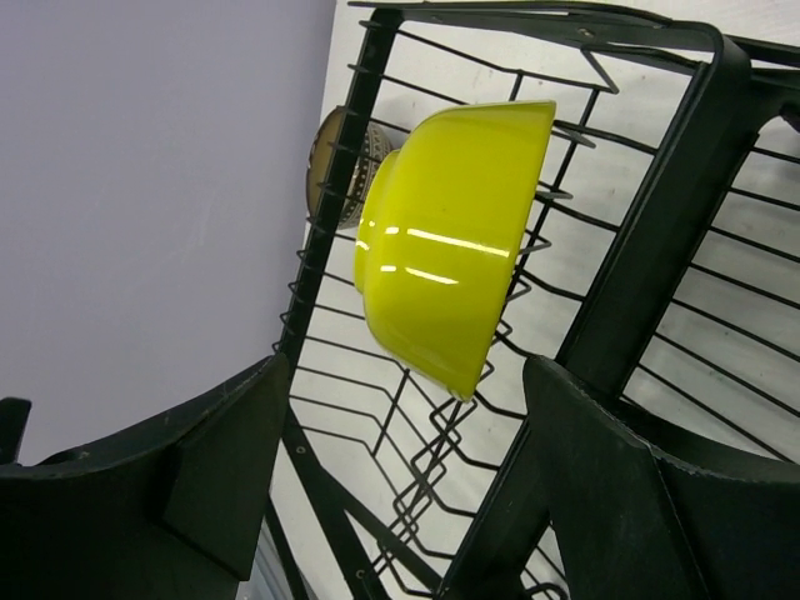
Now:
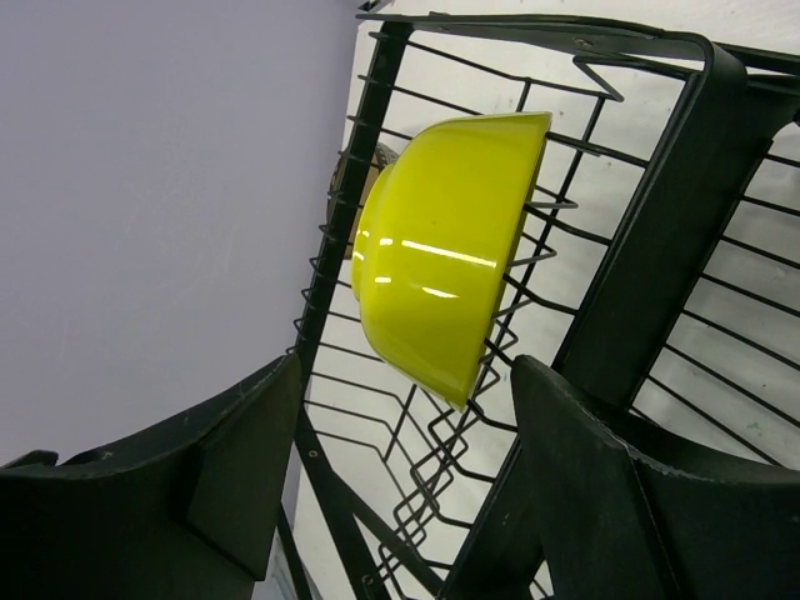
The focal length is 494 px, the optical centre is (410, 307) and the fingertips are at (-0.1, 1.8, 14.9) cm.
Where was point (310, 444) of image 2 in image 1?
[297, 440]
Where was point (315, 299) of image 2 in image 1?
[302, 292]
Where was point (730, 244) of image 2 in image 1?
[718, 234]
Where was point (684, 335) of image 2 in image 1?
[673, 323]
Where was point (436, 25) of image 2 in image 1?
[430, 13]
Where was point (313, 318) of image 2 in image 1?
[300, 311]
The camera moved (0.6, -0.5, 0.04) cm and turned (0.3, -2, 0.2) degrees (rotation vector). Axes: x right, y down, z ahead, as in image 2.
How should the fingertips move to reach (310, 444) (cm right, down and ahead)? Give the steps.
In image 1: (297, 440)
Lens distortion: small
Corrected for the turn = (297, 440) rotated by (-0.3, 2, -0.2) degrees = (315, 442)
Disparity in x = 315 − 310 = 5 px, too small to triangulate
Depth ≈ 34.0 cm
Right of the camera = (x − centre x) × depth / focal length = (310 − 410) × 34.0 / 494 = -6.9 cm
Down from the camera = (y − centre y) × depth / focal length = (444 − 307) × 34.0 / 494 = 9.4 cm
Offset = (right, down, depth) − fingertips = (-6.9, 9.4, 34.0) − (-0.1, 1.8, 14.9) = (-6.8, 7.6, 19.1) cm
Is that point where the fingertips would close? no
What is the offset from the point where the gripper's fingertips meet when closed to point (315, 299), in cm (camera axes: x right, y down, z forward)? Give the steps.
In image 1: (302, 292)
Lens distortion: small
Corrected for the turn = (302, 292) rotated by (-0.3, 2, -0.2) degrees = (320, 295)
Disparity in x = 320 − 315 = 5 px, too small to triangulate
Depth ≈ 31.6 cm
Right of the camera = (x − centre x) × depth / focal length = (315 − 410) × 31.6 / 494 = -6.1 cm
Down from the camera = (y − centre y) × depth / focal length = (299 − 307) × 31.6 / 494 = -0.5 cm
Offset = (right, down, depth) − fingertips = (-6.1, -0.5, 31.6) − (-0.1, 1.8, 14.9) = (-6.0, -2.3, 16.7) cm
Is that point where the fingertips would close? no
